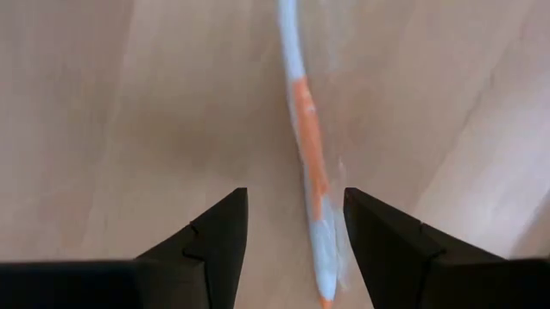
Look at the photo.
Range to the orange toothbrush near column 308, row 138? around 11.8 cm
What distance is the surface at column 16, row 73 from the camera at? around 9.5 cm
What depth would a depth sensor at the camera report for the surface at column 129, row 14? around 9.4 cm
